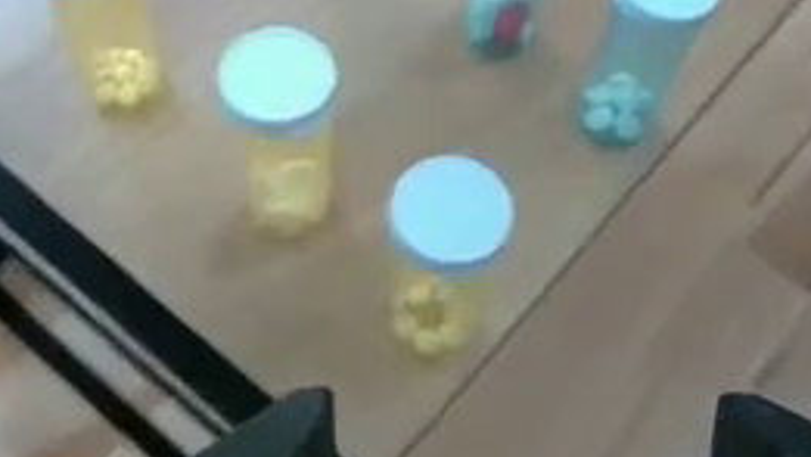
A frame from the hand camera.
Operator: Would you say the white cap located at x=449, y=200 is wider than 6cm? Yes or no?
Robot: no
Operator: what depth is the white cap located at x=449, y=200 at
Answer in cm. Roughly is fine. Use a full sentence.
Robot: By my estimate, the white cap located at x=449, y=200 is 22cm from the camera.
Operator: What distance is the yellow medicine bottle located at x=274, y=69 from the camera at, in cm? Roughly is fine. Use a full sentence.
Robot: The photo places the yellow medicine bottle located at x=274, y=69 at a depth of 23cm.
